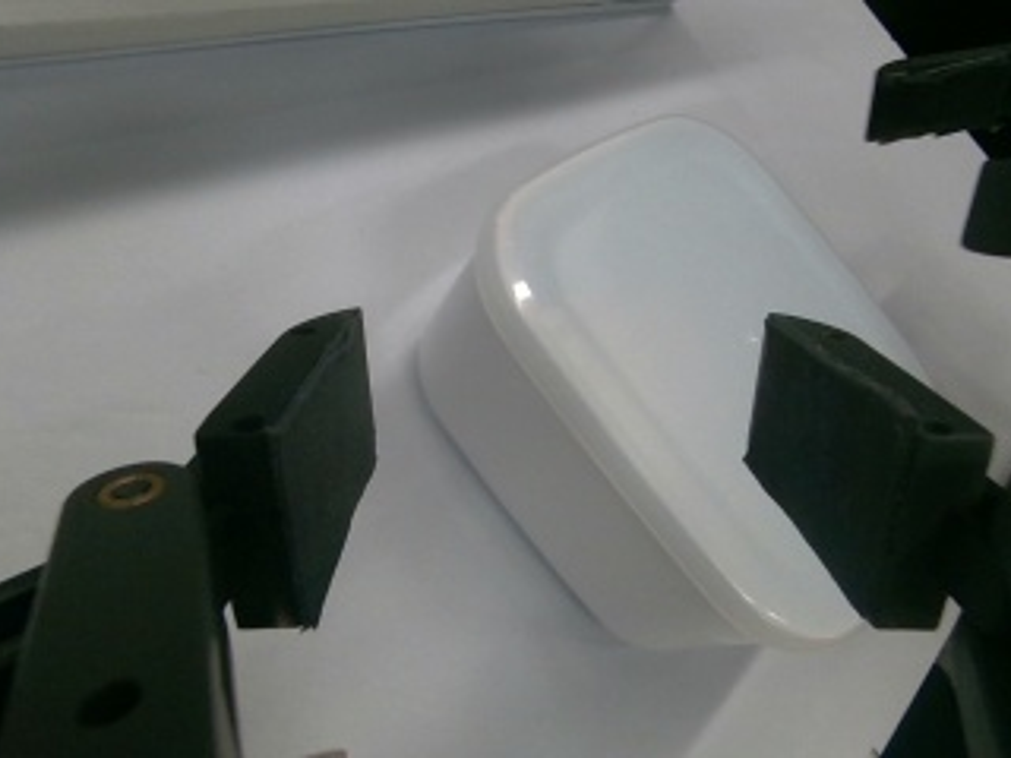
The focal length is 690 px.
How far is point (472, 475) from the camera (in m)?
0.190
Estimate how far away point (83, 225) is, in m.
0.169
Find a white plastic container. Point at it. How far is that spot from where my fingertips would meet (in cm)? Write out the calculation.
Where the fingertips would meet: at (548, 349), depth ≈ 10.8 cm
White plastic container: at (589, 345), depth ≈ 14.3 cm
Ahead = object depth − fingertip depth = 14.3 − 10.8 = 3.5 cm
Right of the fingertips ≈ 1.0 cm
Down from the fingertips ≈ -0.2 cm
Distance = √(ahead² + right² + down²) = √(3.5² + 1.0² + (-0.2)²) = 3.6 cm
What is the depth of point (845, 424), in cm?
8.6
